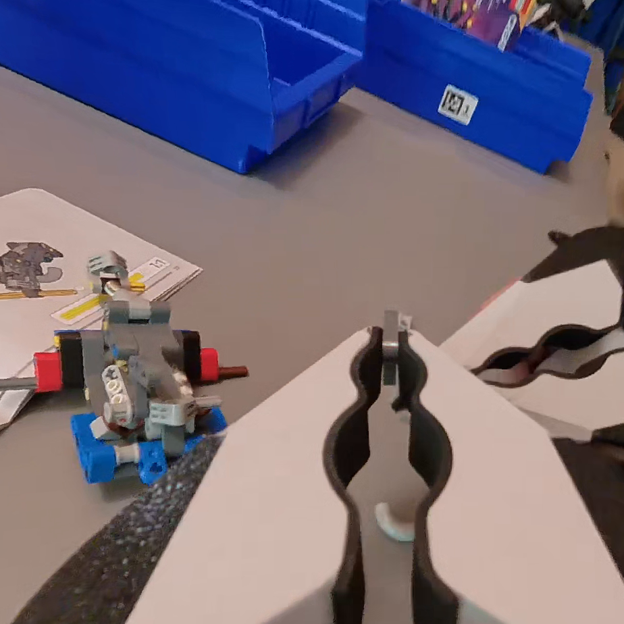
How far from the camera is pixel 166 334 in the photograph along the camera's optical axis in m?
0.239

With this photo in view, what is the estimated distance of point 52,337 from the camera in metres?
0.254

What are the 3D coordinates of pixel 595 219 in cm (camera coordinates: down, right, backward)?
(-9.8, 31.4, -57.9)

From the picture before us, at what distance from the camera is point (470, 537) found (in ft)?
0.233

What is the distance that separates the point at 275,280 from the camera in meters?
0.337

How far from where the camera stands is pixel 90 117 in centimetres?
42.9

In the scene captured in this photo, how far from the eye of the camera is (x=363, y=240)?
0.398 metres

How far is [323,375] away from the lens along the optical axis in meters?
0.114

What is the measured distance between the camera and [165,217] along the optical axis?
36.0cm

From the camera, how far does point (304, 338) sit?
0.305 meters
